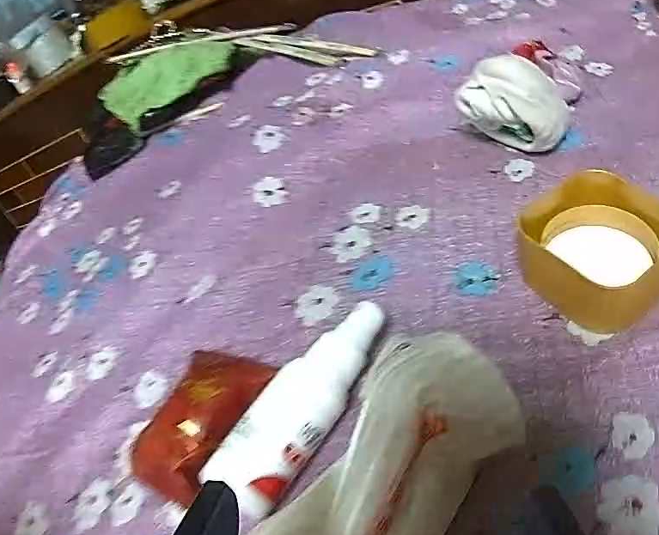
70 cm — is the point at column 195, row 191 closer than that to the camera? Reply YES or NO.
YES.
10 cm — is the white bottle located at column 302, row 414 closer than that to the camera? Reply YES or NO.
NO.
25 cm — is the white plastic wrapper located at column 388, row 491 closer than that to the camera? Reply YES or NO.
YES.
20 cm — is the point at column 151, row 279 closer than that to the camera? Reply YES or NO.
NO.
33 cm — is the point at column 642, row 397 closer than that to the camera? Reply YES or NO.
YES.
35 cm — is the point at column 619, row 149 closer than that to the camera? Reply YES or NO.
YES.
